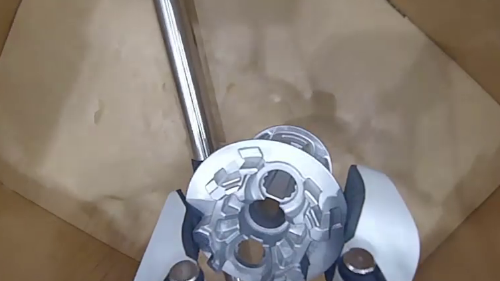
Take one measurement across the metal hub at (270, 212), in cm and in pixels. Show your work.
True span ≈ 5.1 cm
Edges: (197, 227), (344, 198)
Span in the image = √((344 - 197)² + (227 - 198)²) = 150 px
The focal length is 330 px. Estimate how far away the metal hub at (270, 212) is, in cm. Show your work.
Depth = focal length · true span / span in the image = 330 · 5.1 / 150 = 11.2 cm
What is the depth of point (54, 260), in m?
0.194
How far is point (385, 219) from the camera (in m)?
0.098
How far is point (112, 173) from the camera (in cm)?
20.5
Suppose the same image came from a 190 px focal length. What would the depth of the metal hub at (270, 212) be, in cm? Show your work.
Depth = focal length · true span / span in the image = 190 · 5.1 / 150 = 6.5 cm
